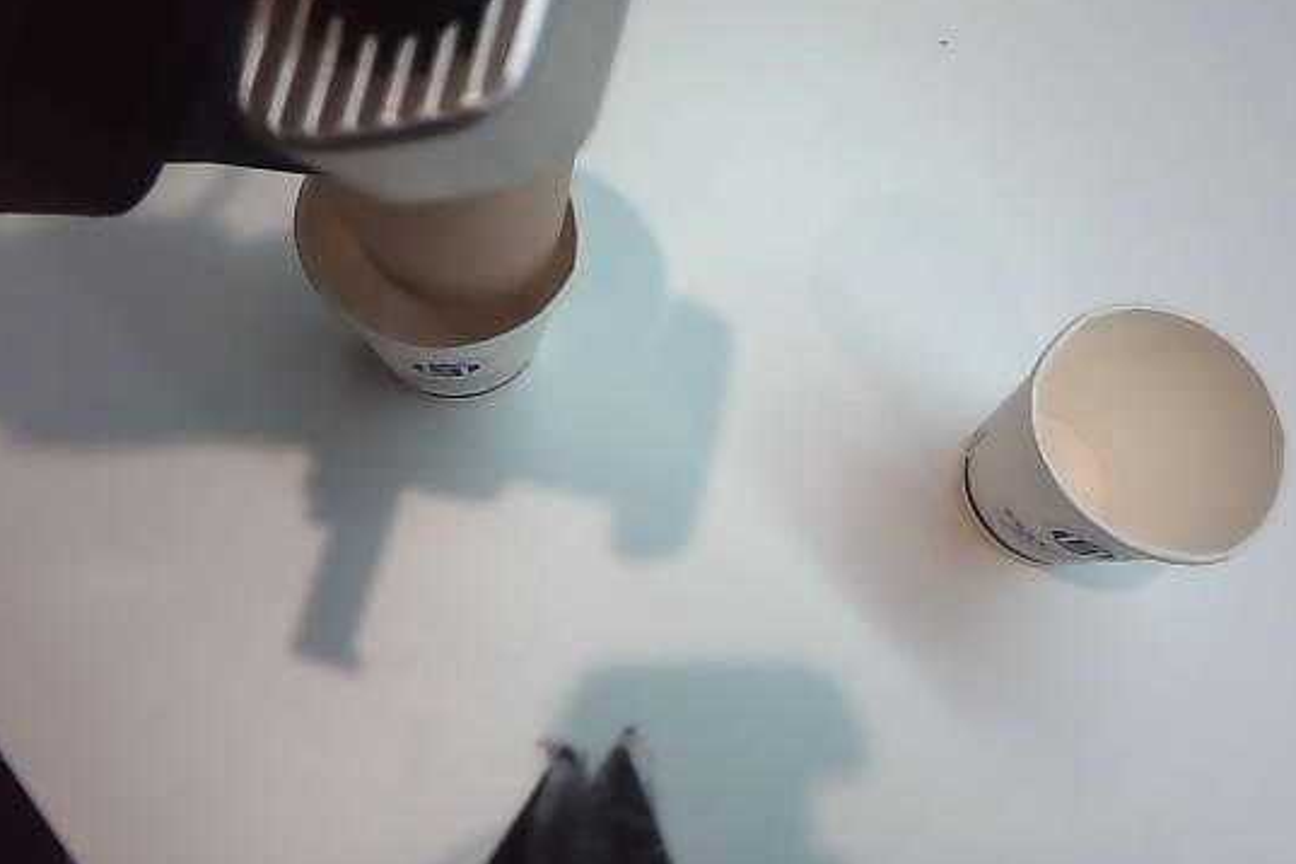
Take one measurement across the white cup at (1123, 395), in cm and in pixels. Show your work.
Actual size ~ 7.0 cm
Endpoints: (1123, 307), (1123, 558)
Apparent size = 558 - 307 = 251 px
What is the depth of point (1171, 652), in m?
0.371
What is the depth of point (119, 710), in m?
0.316
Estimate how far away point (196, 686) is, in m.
0.322
